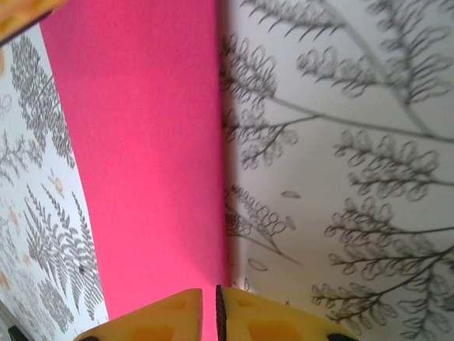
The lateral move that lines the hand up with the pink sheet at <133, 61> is 2 centimetres left.
